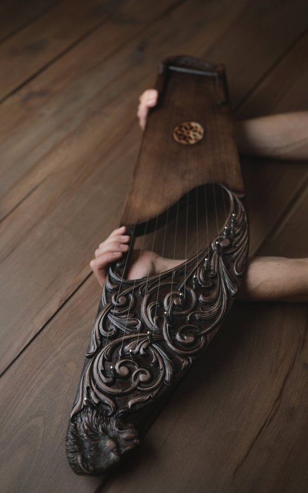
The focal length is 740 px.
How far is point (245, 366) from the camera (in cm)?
129.3
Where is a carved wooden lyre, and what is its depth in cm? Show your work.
Position in the image: (177, 295)
Endpoints: (102, 472), (220, 66)
Apparent span = sqrt((220 - 102)**2 + (472 - 66)**2) = 423 px
Physical span ~ 72.3 cm
Depth = focal length * physical span / apparent span = 740 * 72.3 / 423 = 126.5 cm
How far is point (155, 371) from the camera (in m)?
1.172
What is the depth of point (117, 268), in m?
1.283
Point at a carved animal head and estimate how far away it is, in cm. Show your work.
Position in the image: (98, 441)
Endpoints: (67, 456), (131, 424)
Apparent span = sqrt((131 - 67)**2 + (456 - 424)**2) = 72 px
Physical span ~ 10.9 cm
Depth = focal length * physical span / apparent span = 740 * 10.9 / 72 = 112.0 cm
